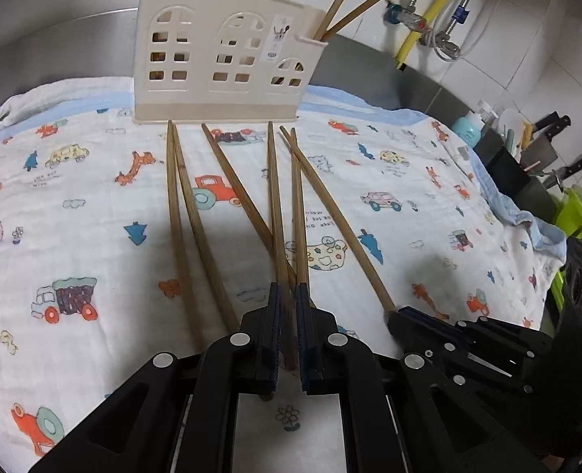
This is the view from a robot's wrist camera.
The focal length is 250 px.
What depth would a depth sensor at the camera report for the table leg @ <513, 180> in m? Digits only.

not in this picture

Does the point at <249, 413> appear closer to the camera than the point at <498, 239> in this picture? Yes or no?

yes

